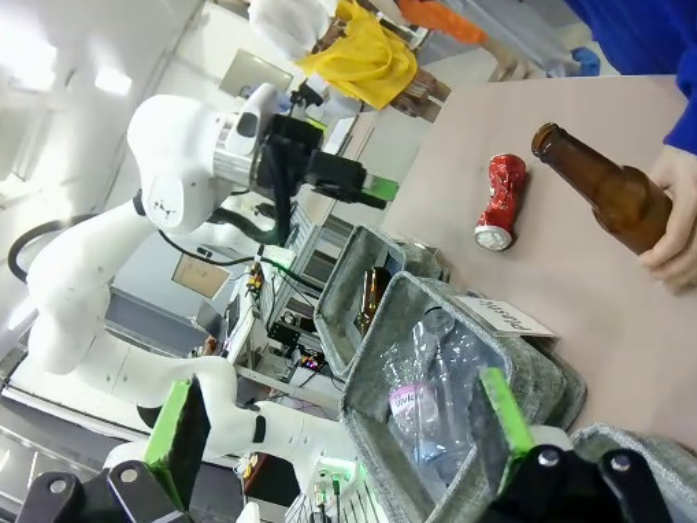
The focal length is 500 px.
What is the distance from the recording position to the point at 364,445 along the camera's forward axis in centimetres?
58.4

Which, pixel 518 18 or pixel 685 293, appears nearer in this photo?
pixel 685 293

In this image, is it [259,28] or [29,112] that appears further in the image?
[29,112]

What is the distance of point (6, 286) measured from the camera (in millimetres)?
3503

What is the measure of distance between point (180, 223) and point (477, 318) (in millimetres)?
369

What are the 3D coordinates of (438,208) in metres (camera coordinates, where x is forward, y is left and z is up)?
(0.871, -0.161, 0.093)

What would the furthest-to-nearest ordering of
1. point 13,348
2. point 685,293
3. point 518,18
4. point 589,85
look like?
point 13,348 > point 518,18 > point 589,85 > point 685,293

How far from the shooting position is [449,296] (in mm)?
534

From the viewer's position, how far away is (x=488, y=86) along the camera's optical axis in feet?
2.88

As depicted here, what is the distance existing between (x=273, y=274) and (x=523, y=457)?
94.73 inches

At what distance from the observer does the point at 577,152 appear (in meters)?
0.31

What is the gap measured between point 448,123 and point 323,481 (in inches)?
31.39

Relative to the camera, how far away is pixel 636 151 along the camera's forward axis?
46.8 centimetres

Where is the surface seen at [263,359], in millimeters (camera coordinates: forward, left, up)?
(2596, 451, -525)

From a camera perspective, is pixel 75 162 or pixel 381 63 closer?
pixel 381 63

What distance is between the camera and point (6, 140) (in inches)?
107.00

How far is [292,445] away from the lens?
0.97 meters

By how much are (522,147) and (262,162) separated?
0.38 meters

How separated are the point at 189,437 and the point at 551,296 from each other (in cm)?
47.2

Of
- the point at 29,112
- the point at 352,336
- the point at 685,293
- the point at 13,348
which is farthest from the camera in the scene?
the point at 13,348

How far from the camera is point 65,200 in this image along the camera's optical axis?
4141 millimetres

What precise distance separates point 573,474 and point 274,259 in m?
2.46

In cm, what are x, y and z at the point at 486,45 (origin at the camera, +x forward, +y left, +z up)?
(246.3, -76.4, 116.9)
